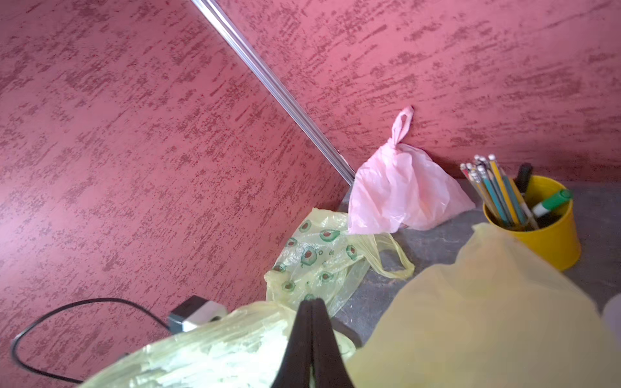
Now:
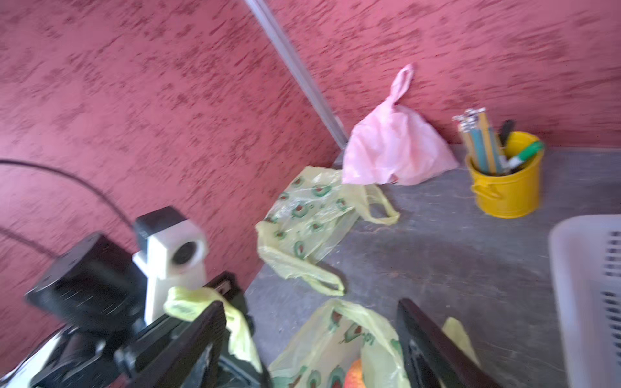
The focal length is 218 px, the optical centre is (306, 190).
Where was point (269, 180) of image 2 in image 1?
[276, 226]
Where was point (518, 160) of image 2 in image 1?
[544, 208]
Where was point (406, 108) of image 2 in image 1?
[410, 147]
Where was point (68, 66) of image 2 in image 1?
[78, 144]
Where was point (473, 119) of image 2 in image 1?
[483, 169]
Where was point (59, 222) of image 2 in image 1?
[65, 294]
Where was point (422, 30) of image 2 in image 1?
[417, 75]
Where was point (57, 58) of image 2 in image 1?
[68, 138]
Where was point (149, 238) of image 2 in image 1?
moved
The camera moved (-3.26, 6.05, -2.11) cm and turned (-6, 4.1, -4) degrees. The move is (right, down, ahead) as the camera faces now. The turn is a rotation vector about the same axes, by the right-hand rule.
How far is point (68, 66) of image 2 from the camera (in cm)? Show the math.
Same point in image 1: (78, 144)
Lens distortion: small, but non-square pixels can throw off triangulation
Estimated depth ≈ 44.0 cm
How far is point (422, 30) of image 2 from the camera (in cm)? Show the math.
Same point in image 1: (417, 75)
Lens distortion: small, but non-square pixels can throw off triangulation
Estimated depth ≈ 42.3 cm
